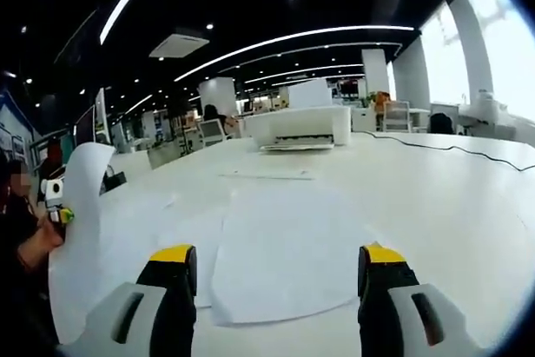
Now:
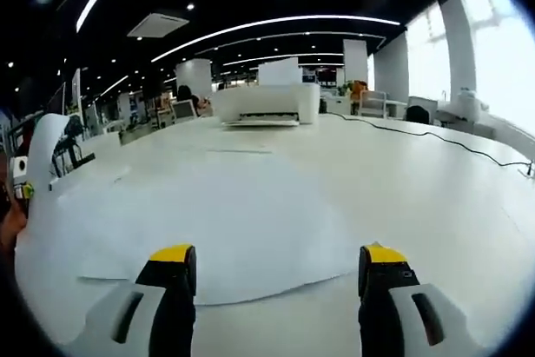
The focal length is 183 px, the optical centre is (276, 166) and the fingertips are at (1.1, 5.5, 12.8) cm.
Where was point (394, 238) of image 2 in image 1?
[416, 252]
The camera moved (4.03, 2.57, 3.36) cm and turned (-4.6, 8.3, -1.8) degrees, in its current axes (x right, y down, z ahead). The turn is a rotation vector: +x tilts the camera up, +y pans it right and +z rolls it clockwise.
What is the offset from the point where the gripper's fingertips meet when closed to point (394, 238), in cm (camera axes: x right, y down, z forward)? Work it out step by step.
In image 1: (416, 252)
Lens distortion: too large to triangulate
Depth ≈ 13.3 cm
Right of the camera ≈ 10.8 cm
Down from the camera ≈ 6.6 cm
From the fingertips = (right, down, depth) − fingertips = (10.8, 6.6, 13.3) − (1.1, 5.5, 12.8) = (9.7, 1.1, 0.5) cm
Is that point where the fingertips would close? no
